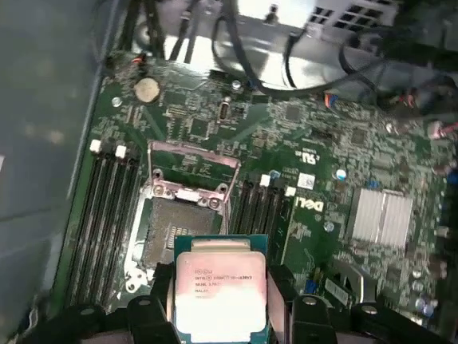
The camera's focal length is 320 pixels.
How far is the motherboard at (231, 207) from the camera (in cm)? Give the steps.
Real size ≈ 30.4 cm
Opposite edges: (79, 178), (434, 247)
Size in the image = √((434 − 79)² + (247 − 178)²) = 362 px
Depth = focal length × real size / size in the image = 320 × 30.4 / 362 = 26.9 cm
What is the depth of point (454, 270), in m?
0.26
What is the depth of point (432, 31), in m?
0.19
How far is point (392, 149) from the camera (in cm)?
26.7
